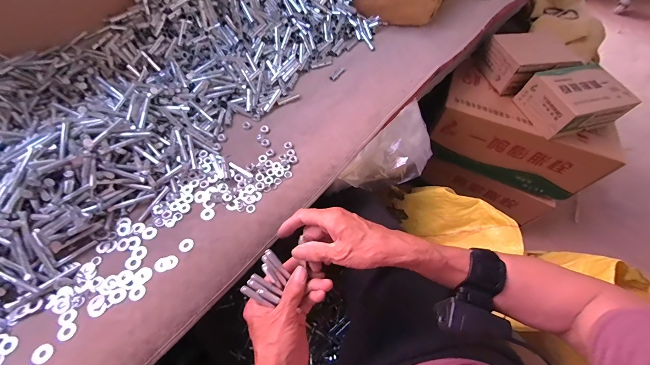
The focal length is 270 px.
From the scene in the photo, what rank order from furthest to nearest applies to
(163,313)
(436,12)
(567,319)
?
(436,12), (163,313), (567,319)

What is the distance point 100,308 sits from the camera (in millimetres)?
315

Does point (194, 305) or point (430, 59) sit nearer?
point (194, 305)

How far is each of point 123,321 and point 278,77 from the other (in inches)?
16.76

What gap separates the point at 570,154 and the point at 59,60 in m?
0.996

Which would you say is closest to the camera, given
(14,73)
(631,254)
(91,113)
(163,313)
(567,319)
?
(567,319)

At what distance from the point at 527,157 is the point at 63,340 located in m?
0.862

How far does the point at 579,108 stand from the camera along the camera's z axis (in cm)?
53.2

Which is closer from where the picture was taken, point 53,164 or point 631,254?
point 53,164

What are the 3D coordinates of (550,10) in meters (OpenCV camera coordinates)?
(0.653, -0.499, 0.794)

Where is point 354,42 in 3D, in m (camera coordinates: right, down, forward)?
(0.064, -0.297, 0.581)

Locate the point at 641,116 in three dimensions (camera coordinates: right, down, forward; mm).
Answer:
(1273, -267, 1101)

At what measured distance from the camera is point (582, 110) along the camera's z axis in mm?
529

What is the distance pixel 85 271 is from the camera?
330 mm

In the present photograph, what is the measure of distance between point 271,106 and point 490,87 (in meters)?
0.524

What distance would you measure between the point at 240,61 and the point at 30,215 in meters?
0.371

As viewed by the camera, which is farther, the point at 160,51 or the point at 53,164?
the point at 160,51

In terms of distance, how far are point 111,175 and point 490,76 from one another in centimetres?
78.0

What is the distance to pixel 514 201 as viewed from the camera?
0.762 meters

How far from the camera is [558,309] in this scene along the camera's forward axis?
0.267m

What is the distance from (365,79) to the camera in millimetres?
536

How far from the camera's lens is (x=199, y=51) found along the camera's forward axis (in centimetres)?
49.4

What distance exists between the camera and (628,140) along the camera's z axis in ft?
3.420
